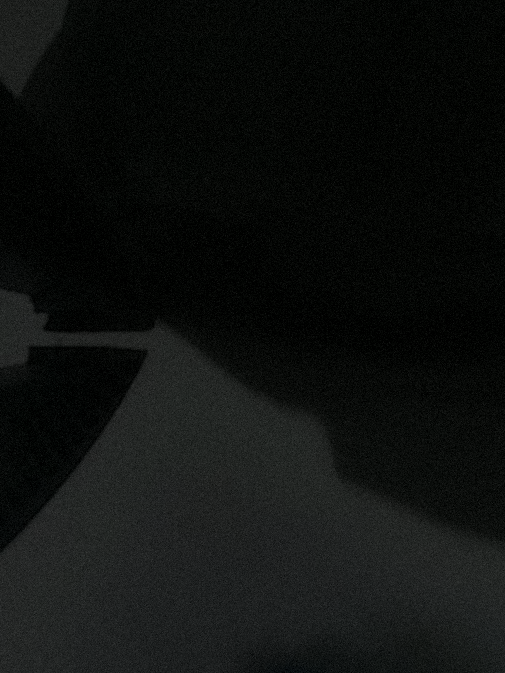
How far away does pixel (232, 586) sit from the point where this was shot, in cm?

14.4 cm

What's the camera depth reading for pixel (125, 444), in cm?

14.8 cm

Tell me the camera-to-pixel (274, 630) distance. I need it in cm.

14.3 cm

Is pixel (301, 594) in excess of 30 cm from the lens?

no

